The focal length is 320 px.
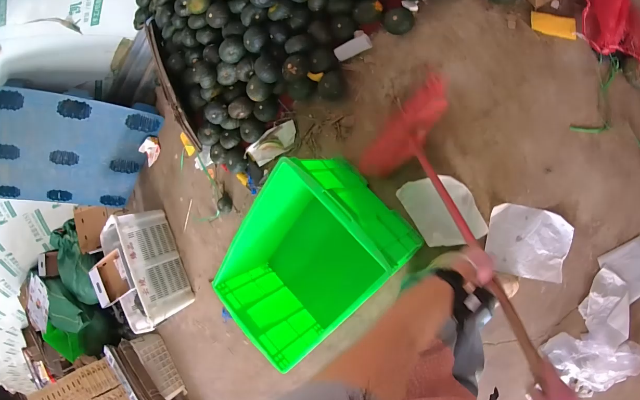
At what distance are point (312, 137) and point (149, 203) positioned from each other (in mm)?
1296

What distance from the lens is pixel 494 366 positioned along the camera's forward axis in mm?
864

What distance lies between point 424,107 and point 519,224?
42.8 cm

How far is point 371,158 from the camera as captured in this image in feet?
3.259

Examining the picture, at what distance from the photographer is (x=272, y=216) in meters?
0.983

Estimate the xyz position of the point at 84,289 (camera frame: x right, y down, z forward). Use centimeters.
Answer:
(-206.9, 64.6, 211.0)

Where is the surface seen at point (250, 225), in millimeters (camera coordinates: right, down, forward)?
(-211, 72, 951)

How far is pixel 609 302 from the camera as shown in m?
0.608

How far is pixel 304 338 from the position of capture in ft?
3.609

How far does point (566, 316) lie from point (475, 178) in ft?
1.710

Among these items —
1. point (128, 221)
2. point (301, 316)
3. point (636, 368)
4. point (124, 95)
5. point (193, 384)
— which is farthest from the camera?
point (193, 384)

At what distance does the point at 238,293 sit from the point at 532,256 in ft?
3.264

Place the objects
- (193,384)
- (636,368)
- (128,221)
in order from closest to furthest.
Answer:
(636,368), (128,221), (193,384)

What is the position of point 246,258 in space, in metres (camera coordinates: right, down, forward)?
(-0.262, 0.200, 1.099)

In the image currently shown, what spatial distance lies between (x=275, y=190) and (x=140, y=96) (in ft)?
4.667

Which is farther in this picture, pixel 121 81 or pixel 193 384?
pixel 193 384

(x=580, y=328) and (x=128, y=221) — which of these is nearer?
(x=580, y=328)

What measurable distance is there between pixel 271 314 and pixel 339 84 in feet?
2.743

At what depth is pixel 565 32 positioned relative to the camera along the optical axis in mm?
592

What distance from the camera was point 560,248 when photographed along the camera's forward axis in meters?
0.703

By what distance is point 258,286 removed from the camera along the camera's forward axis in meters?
1.202

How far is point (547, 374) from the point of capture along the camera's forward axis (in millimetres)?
306

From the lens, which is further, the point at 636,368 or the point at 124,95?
the point at 124,95
